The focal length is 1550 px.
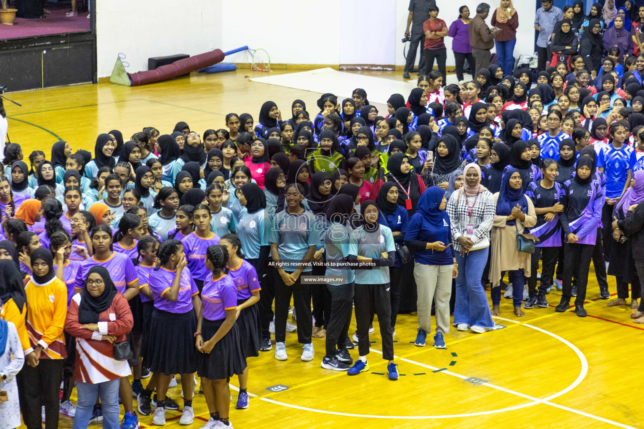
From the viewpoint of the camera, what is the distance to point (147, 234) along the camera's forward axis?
45.2 feet

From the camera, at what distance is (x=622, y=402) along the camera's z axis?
13.7m

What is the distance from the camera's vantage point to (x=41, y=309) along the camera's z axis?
11.6 m

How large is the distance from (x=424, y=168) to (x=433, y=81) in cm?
809

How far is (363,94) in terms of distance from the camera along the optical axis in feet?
81.4

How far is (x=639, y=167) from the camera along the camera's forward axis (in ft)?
59.5

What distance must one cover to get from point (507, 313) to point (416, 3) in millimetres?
24710

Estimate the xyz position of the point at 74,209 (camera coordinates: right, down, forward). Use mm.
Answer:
(-2386, -50, 14883)

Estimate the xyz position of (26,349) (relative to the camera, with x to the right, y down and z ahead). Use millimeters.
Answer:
(-2178, 997, 11406)

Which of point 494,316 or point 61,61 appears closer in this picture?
point 494,316

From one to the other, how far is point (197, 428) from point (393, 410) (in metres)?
1.81

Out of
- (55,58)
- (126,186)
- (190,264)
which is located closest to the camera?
(190,264)

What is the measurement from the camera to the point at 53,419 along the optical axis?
1176 centimetres

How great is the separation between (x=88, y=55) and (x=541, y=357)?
2650cm

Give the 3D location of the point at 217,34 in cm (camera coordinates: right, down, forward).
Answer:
(-308, -530, 4553)

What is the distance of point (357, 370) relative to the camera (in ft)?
47.9

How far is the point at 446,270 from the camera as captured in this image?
15703 mm

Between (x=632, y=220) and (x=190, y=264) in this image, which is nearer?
(x=190, y=264)

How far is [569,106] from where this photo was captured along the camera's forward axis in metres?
24.7

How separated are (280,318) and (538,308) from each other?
4.04 meters

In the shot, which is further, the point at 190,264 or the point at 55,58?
the point at 55,58

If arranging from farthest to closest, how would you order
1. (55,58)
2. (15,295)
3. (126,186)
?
(55,58), (126,186), (15,295)

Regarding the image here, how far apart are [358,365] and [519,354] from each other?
6.10ft
